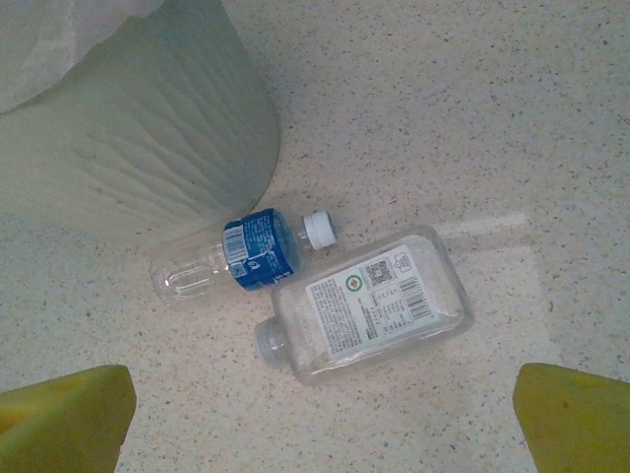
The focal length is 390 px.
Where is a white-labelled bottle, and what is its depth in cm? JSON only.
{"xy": [369, 301], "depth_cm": 28.5}
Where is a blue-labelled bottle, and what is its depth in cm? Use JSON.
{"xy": [231, 258], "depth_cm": 31.1}
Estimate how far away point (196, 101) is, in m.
0.251
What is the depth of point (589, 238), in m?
0.302
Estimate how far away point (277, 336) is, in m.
0.296
